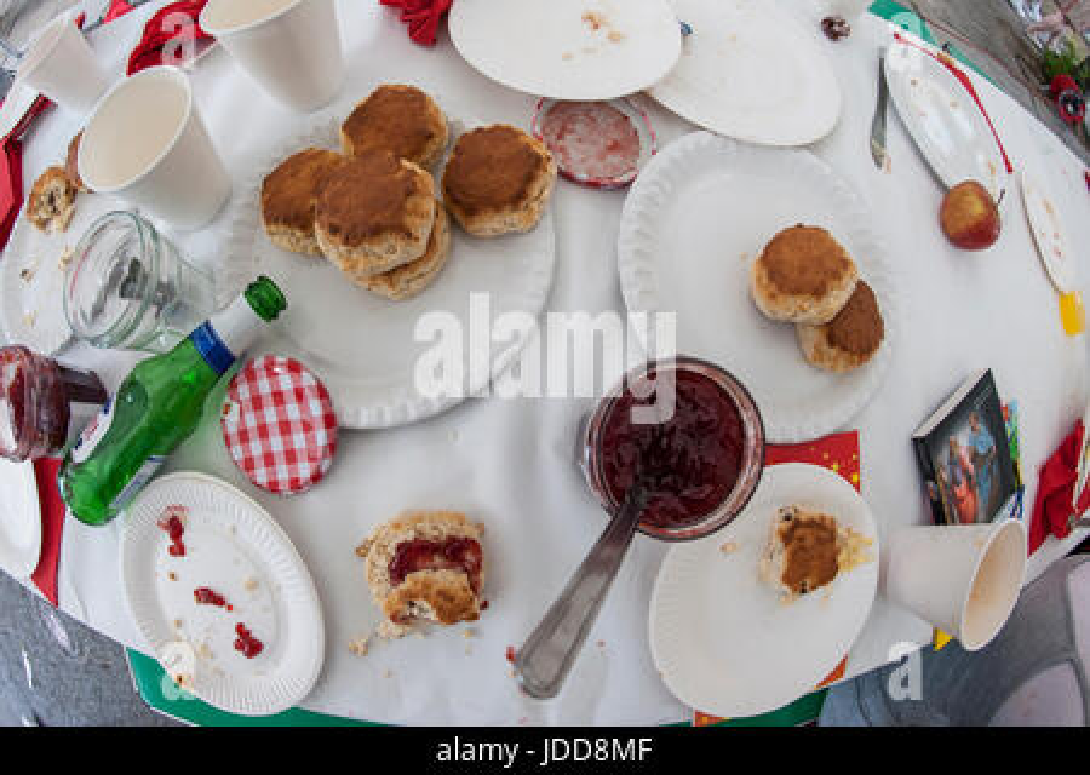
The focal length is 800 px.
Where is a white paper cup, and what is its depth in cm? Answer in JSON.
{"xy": [156, 151], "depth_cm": 49.0}
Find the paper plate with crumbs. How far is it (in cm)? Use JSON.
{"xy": [752, 601], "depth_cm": 50.6}
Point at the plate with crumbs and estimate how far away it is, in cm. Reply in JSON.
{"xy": [383, 330], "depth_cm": 49.1}
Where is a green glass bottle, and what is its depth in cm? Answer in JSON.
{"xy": [158, 408], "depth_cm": 47.6}
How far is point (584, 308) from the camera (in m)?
0.504
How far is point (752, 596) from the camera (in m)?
0.507
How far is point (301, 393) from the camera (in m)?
0.477
